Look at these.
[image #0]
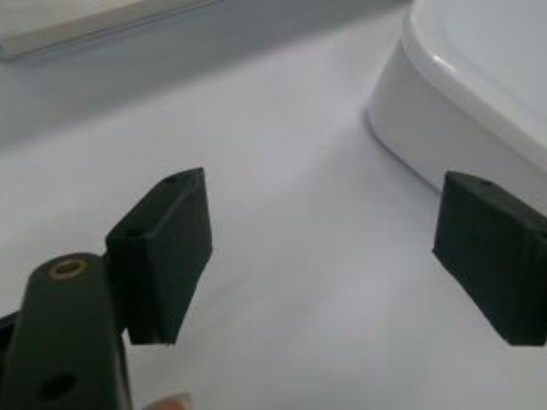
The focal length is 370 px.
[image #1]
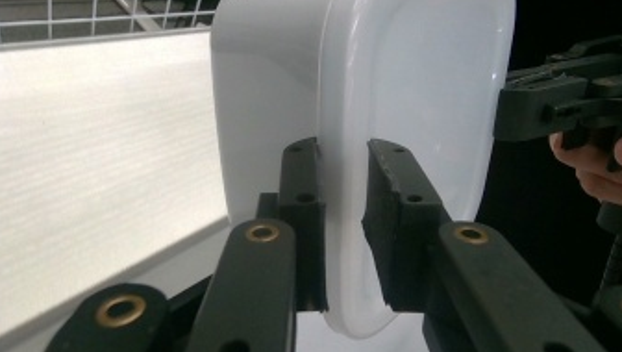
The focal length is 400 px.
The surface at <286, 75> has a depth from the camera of 12.9 centimeters.
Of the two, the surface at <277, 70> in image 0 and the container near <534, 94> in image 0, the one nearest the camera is the container near <534, 94> in image 0.
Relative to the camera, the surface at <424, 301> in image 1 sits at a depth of 8.7 centimeters.
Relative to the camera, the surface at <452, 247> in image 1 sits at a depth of 7.1 centimeters.
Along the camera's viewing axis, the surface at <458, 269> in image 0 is 9.3 centimeters out.
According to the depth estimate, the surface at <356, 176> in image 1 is 11.8 centimeters from the camera.
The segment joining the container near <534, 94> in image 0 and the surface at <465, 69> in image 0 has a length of 3.0 centimeters.
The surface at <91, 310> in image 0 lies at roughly 6.3 centimeters from the camera.
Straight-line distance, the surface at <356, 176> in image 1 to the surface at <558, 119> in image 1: 11.2 centimeters.
